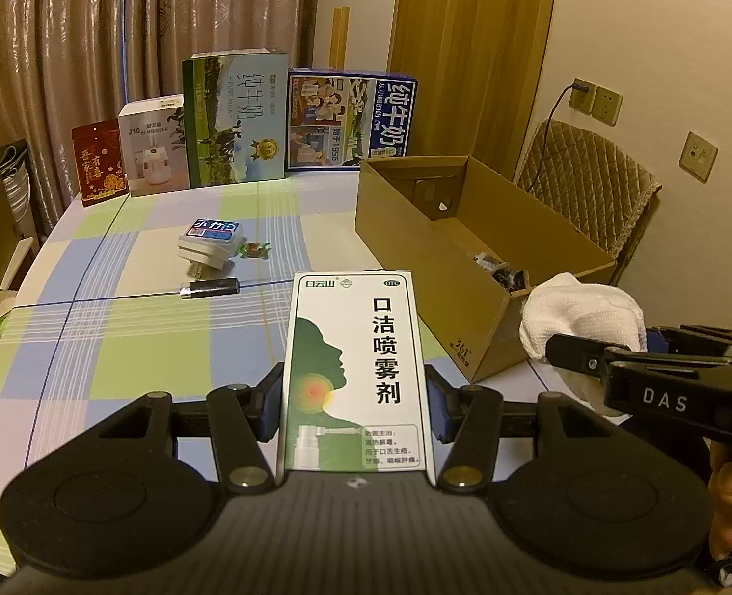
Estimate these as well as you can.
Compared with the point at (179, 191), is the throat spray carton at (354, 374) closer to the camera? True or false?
True.
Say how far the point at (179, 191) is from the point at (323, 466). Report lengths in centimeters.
70.4 cm.
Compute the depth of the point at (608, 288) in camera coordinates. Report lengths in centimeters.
19.2 cm.
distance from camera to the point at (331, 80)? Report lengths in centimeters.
64.7 cm.
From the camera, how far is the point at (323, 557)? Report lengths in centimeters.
4.3 cm.
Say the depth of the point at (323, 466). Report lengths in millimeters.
112 mm.
